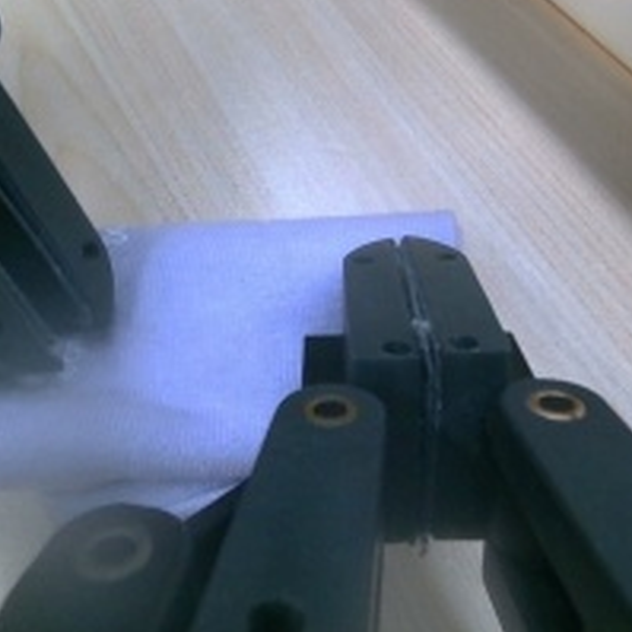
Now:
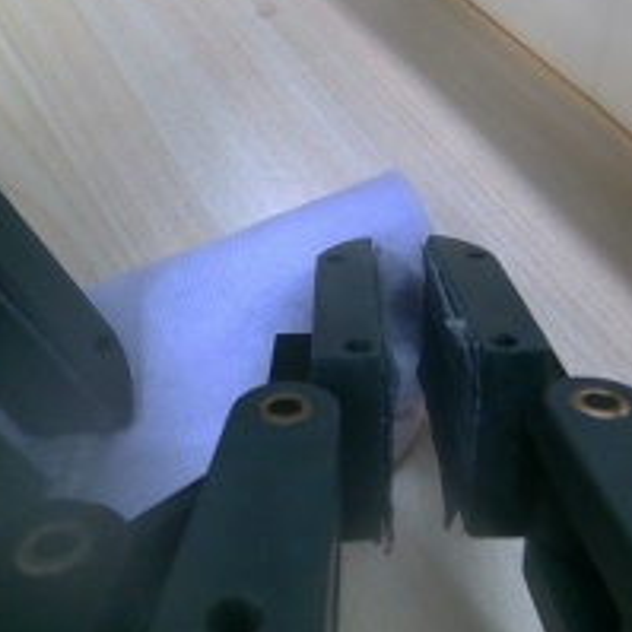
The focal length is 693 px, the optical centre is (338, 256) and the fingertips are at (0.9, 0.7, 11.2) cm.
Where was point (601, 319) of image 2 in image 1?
out of view
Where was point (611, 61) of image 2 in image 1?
out of view
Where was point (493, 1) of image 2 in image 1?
out of view
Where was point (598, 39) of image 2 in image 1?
out of view
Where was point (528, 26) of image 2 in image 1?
[590, 12]
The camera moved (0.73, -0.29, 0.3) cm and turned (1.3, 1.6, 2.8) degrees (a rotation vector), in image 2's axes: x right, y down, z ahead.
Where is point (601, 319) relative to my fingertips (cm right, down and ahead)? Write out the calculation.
Same point in image 1: out of view, so can't triangulate
Estimated depth ≈ 12.9 cm
Right of the camera = (x − centre x) × depth ÷ focal length = (601 − 338) × 12.9 ÷ 693 = 4.9 cm
Down from the camera = (y − centre y) × depth ÷ focal length = (319 − 256) × 12.9 ÷ 693 = 1.2 cm
From the fingertips = (right, down, depth) − fingertips = (4.9, 1.2, 12.9) − (0.9, 0.7, 11.2) = (4.0, 0.5, 1.7) cm
Between the fingers? maybe
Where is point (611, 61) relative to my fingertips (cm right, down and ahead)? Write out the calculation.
Same point in image 1: out of view, so can't triangulate
Estimated depth ≈ 14.0 cm
Right of the camera = (x − centre x) × depth ÷ focal length = (611 − 338) × 14.0 ÷ 693 = 5.5 cm
Down from the camera = (y − centre y) × depth ÷ focal length = (61 − 256) × 14.0 ÷ 693 = -3.9 cm
From the fingertips = (right, down, depth) − fingertips = (5.5, -3.9, 14.0) − (0.9, 0.7, 11.2) = (4.6, -4.6, 2.8) cm
Between the fingers? no
